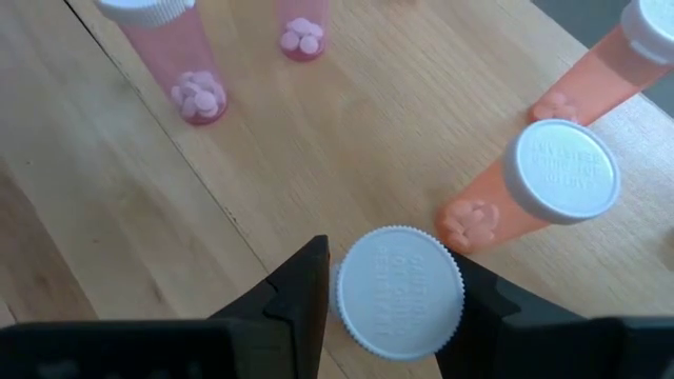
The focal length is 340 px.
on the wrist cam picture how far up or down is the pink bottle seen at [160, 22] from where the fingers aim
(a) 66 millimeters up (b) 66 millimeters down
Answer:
(a) 66 millimeters up
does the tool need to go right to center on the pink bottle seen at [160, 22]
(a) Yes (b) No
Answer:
(b) No
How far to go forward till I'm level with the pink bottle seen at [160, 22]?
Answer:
6 millimeters.
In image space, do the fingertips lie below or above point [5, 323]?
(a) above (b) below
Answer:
(a) above
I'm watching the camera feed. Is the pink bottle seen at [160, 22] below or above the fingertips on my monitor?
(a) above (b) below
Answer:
(a) above
